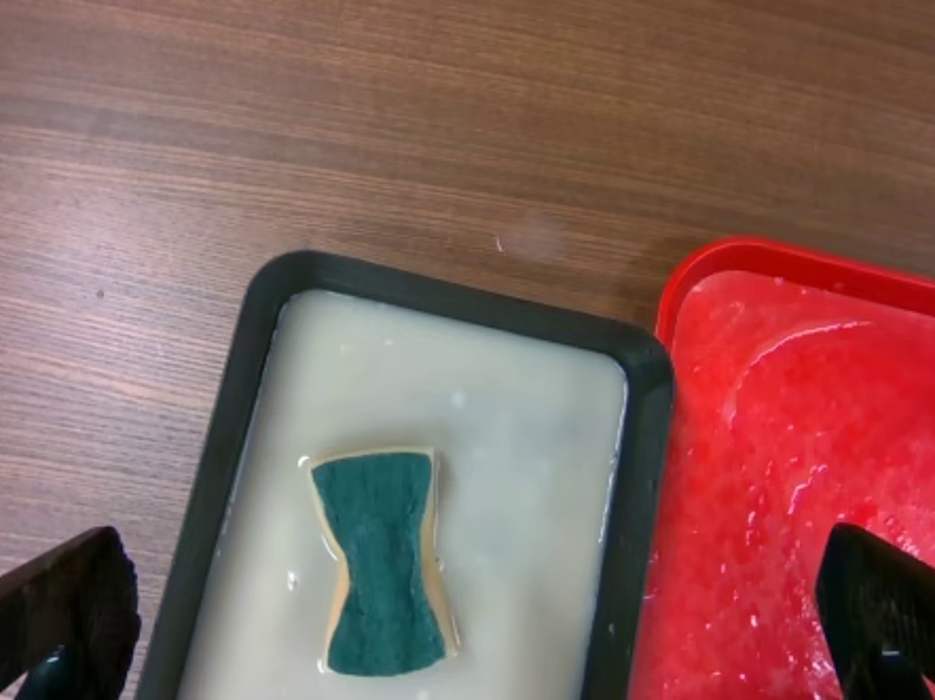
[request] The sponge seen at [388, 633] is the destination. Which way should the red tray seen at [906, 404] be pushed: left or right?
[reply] left
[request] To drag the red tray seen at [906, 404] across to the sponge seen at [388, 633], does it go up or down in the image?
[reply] down
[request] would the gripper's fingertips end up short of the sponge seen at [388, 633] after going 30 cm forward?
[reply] nope
